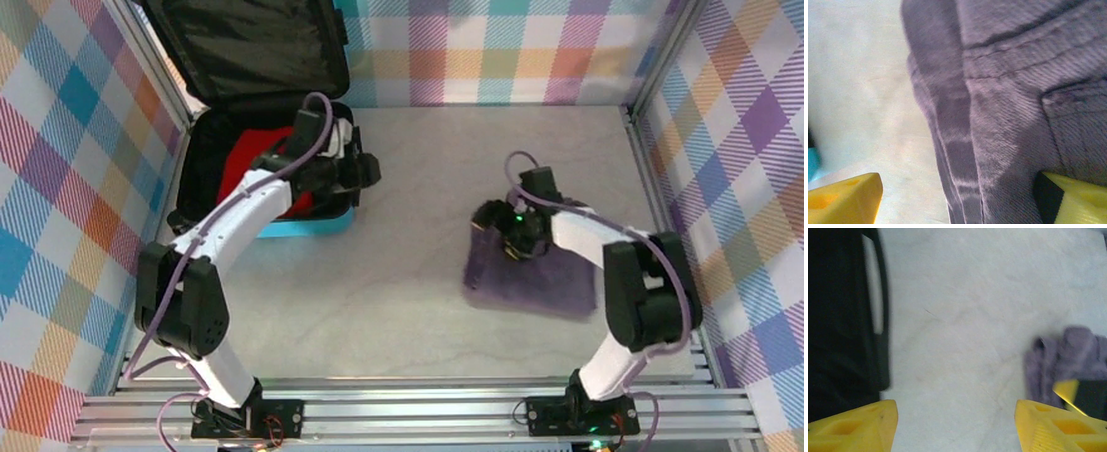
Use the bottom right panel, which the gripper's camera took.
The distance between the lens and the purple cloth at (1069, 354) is 14 inches.
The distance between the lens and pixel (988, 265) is 13 inches.
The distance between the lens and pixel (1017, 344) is 14 inches.
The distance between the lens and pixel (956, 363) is 11 inches.
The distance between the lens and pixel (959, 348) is 11 inches.
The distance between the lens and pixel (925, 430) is 10 inches.
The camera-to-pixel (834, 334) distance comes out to 7 inches.
